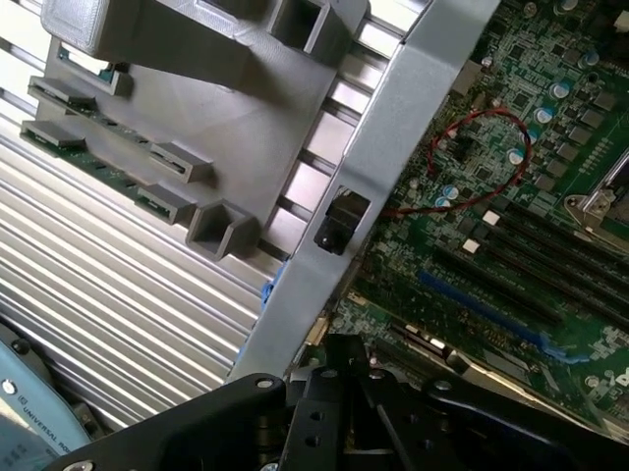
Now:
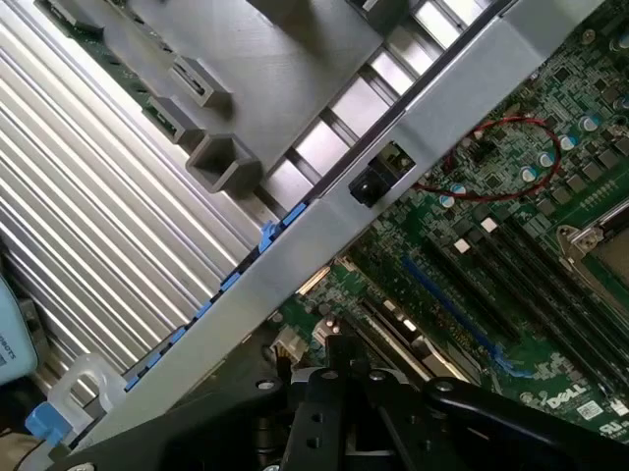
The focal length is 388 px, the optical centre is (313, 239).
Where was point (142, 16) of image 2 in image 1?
[113, 118]
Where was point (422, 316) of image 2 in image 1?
[448, 330]
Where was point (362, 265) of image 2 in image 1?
[372, 296]
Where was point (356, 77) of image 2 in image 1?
[321, 113]
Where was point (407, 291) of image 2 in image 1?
[427, 308]
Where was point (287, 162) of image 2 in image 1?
[281, 210]
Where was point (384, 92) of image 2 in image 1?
[352, 118]
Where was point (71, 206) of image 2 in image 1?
[97, 306]
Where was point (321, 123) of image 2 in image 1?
[302, 164]
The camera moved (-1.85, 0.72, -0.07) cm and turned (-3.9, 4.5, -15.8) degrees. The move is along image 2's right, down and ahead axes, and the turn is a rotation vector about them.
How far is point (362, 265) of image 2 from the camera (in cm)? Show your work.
In image 1: (372, 296)
Lens distortion: small
With the camera's turn undone = (372, 296) rotated by (3.9, -4.5, 15.8) degrees = (327, 279)
Disparity in x = 327 − 362 = -35 px
Pixels from centre = 327 − 313 = 14 px
Depth = (focal length × move right − pixels from centre × move ahead) ÷ disparity = (388 × (-1.85) − 14 × (-0.07)) ÷ (-35) = (-717.8 − (-0.98)) ÷ (-35) = -716.82 ÷ (-35) = 20.5 cm
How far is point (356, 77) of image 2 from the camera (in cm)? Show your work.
In image 1: (321, 113)
Lens distortion: small
With the camera's turn undone = (321, 113) rotated by (3.9, -4.5, 15.8) degrees = (329, 87)
Disparity in x = 329 − 356 = -27 px
Pixels from centre = 329 − 313 = 16 px
Depth = (focal length × move right − pixels from centre × move ahead) ÷ disparity = (388 × (-1.85) − 16 × (-0.07)) ÷ (-27) = (-717.8 − (-1.12)) ÷ (-27) = -716.68 ÷ (-27) = 26.5 cm
